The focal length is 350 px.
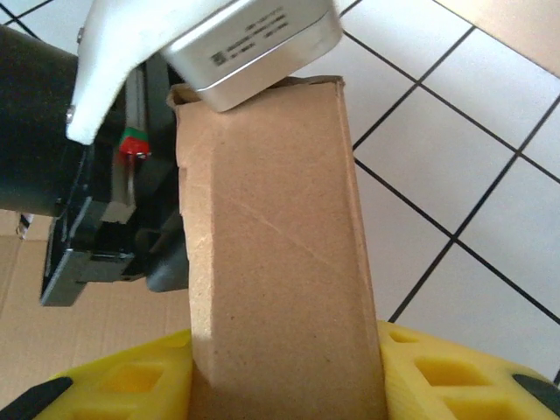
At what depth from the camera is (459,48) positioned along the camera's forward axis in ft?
1.039

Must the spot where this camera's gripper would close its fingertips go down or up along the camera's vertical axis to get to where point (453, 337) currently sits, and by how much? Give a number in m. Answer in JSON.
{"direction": "down", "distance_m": 0.046}

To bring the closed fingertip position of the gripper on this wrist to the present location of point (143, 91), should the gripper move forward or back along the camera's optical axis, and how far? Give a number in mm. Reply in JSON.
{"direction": "forward", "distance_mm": 18}

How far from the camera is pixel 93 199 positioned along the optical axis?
8.7 cm

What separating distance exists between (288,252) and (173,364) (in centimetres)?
3.3

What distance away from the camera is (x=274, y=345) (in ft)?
0.241

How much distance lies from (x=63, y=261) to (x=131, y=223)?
0.023 meters

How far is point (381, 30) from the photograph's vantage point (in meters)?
0.321

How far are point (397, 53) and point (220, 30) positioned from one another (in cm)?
28.5

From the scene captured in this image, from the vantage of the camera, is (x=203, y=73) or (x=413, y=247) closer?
(x=203, y=73)

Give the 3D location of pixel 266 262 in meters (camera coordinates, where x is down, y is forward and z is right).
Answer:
(0.011, 0.078, -0.003)

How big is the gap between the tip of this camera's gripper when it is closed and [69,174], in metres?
0.081

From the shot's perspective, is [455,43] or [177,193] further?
[455,43]

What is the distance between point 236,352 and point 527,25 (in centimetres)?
37.4

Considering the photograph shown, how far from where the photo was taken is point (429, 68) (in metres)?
0.306

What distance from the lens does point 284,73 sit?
0.288ft

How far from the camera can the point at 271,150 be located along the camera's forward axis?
87 mm

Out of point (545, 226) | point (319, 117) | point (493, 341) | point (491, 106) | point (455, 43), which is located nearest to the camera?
point (319, 117)

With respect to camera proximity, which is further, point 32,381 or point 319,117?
point 32,381

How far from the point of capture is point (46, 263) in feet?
0.376

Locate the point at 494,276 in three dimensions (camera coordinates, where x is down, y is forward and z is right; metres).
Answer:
(0.044, 0.240, 0.150)

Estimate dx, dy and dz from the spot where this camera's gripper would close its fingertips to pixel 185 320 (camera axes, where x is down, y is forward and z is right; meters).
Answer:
(0.033, 0.124, -0.062)

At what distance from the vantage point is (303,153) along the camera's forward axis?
3.44 inches

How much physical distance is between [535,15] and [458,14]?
6.3cm

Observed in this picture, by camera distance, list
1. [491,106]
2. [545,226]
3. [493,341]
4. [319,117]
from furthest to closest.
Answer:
[491,106]
[545,226]
[493,341]
[319,117]

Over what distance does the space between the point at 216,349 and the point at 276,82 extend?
2.71 inches

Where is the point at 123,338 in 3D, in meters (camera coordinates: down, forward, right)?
(0.077, 0.211, -0.096)
